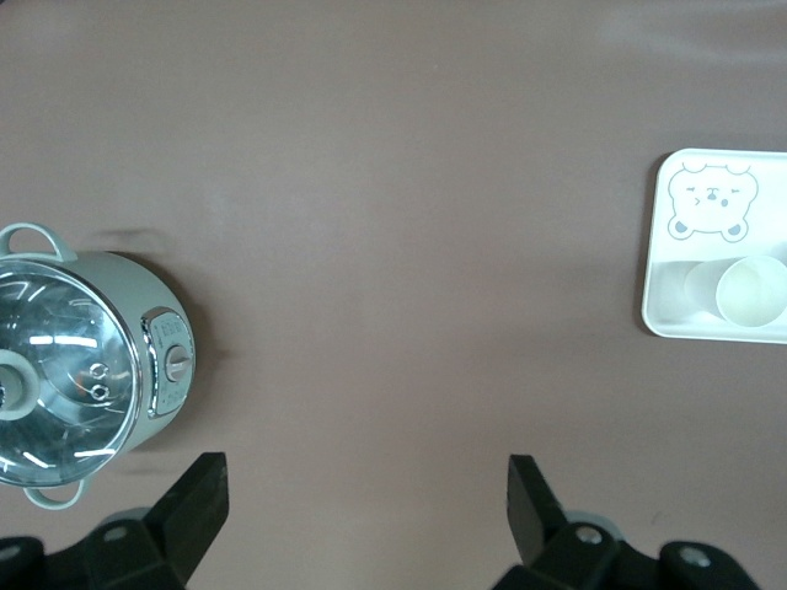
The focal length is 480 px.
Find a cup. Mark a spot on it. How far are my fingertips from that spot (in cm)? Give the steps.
Where the fingertips would meet: pixel (367, 480), depth: about 16.4 cm
Cup: pixel (742, 289), depth: about 50.3 cm
Forward = object depth - fingertip depth = 50.3 - 16.4 = 33.9 cm
Right of the fingertips: about 37.7 cm
Down from the fingertips: about -7.4 cm
Straight-line distance = sqrt(forward^2 + right^2 + down^2) = sqrt(33.9^2 + 37.7^2 + (-7.4)^2) = 51.2 cm
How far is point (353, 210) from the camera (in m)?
0.582
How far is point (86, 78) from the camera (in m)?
0.577
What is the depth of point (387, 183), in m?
0.576
